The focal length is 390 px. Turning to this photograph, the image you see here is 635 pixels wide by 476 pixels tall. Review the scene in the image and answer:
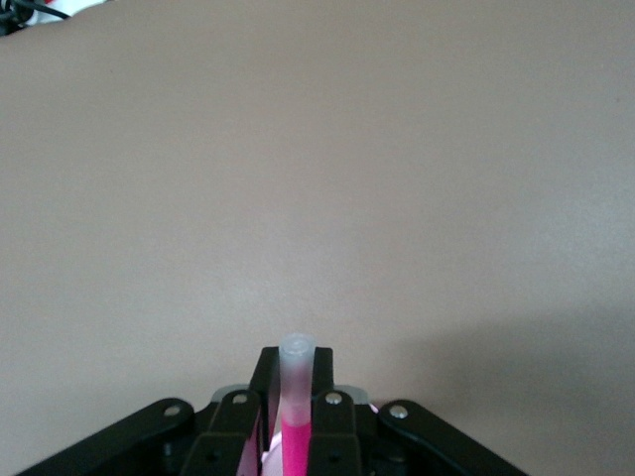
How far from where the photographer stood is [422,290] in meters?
0.321

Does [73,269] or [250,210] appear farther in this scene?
[73,269]

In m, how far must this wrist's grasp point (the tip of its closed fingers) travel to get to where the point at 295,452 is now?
0.029

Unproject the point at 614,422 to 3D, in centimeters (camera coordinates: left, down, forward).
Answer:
(-21.5, 13.2, 27.9)

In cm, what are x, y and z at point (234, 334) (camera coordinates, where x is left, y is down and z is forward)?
(7.7, 8.3, 34.6)

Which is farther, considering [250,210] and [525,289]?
[250,210]

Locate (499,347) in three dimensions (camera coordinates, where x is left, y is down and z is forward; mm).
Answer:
(-141, 83, 302)

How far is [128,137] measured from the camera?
15.88 inches

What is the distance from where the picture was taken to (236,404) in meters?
0.116

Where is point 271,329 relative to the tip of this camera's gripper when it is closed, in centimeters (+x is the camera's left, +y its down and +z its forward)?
(3.3, 1.5, 17.6)

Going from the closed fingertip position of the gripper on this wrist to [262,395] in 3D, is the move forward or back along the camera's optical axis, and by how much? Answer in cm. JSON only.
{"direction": "back", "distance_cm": 3.7}

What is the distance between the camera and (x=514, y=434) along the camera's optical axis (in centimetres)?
28.9

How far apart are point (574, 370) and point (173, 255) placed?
0.355 metres

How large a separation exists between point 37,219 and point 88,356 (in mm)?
161

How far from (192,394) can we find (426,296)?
0.224 m

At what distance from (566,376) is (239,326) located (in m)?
0.267

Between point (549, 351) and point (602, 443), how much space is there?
7.0 cm

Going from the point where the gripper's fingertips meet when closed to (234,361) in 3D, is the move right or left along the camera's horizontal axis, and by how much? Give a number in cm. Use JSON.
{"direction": "left", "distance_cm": 6.6}

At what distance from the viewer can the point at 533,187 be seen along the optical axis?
0.316 m

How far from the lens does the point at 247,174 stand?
14.53 inches

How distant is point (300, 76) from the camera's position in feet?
1.229

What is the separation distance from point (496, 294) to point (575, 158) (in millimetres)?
130

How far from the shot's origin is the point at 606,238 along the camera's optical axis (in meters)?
0.300

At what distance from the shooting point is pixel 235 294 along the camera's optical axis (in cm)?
35.2

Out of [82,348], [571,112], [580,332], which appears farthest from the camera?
[82,348]

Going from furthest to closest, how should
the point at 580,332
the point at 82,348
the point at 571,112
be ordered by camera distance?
the point at 82,348, the point at 571,112, the point at 580,332
